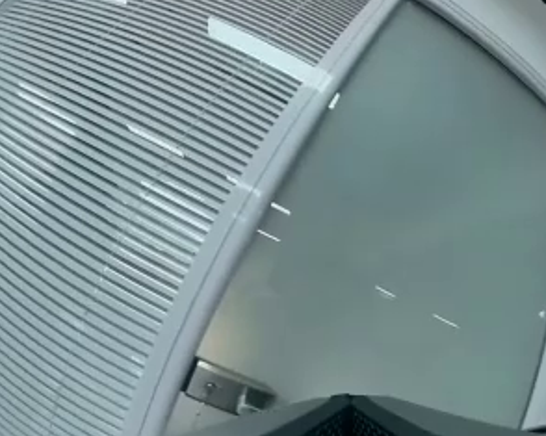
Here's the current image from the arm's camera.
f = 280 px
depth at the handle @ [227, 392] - 482 millimeters
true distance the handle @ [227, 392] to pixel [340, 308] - 280 millimeters
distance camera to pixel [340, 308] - 540 millimeters
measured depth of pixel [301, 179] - 612 millimeters
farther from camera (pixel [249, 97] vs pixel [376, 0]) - pixel [376, 0]
